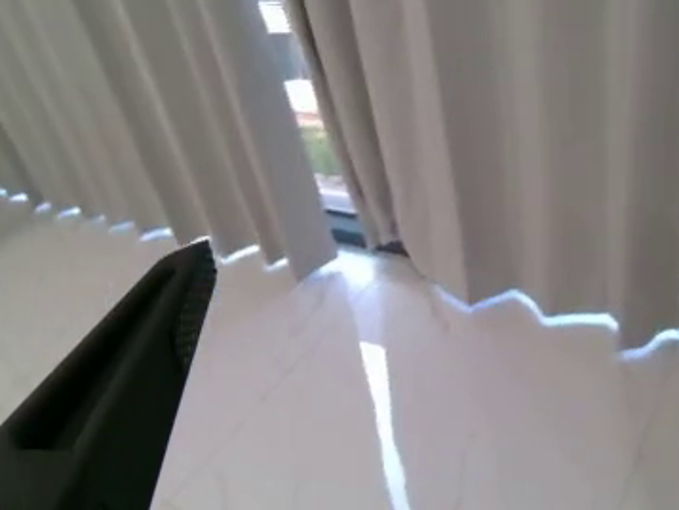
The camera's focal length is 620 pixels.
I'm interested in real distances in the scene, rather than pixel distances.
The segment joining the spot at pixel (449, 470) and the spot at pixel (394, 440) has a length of 14 centimetres.
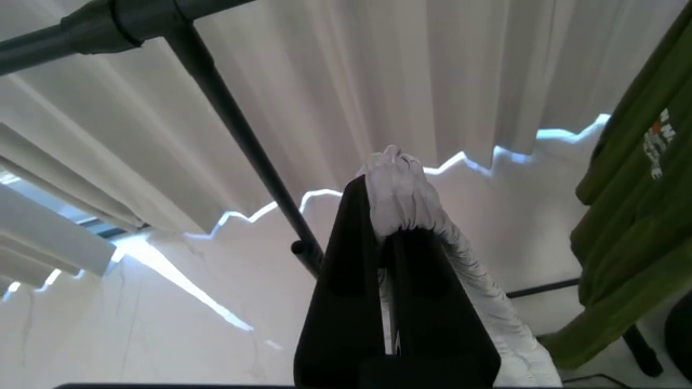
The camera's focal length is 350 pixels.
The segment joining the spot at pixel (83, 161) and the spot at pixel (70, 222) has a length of 41 centimetres.
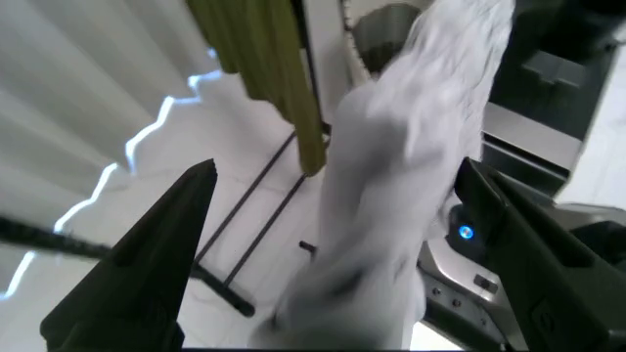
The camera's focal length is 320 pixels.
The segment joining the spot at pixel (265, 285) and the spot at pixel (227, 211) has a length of 32 centimetres.
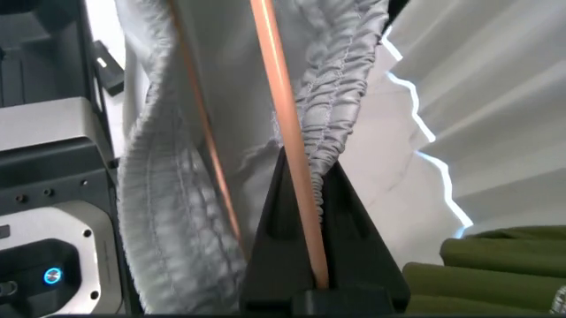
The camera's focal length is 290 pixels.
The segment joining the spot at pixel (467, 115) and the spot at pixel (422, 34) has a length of 39 centimetres.
